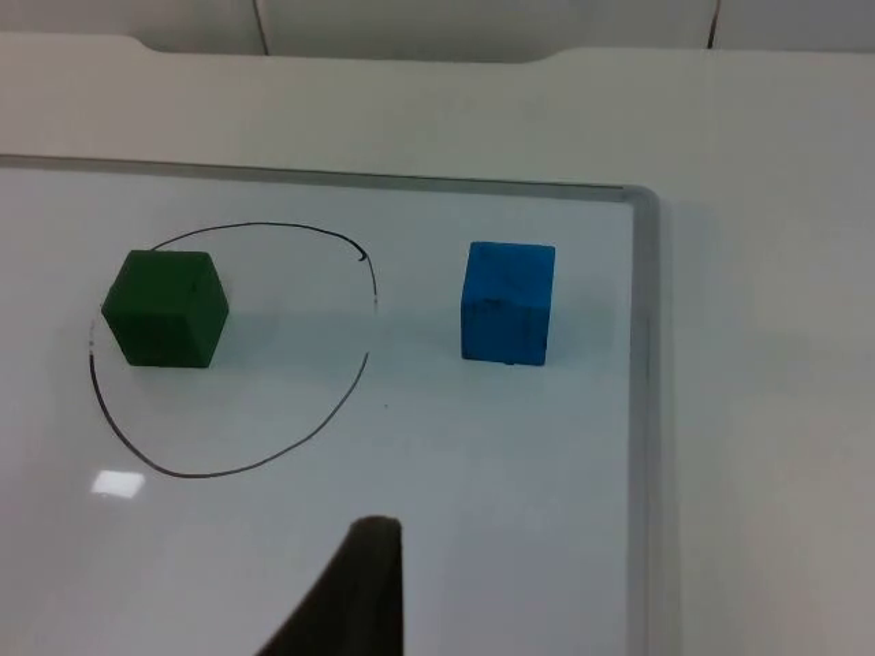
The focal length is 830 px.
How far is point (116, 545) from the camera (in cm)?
42.0
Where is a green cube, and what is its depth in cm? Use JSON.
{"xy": [166, 306], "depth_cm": 45.6}
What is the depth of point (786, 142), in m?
0.605
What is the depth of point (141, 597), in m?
0.401
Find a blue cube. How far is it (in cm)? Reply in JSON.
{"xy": [509, 276], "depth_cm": 45.4}
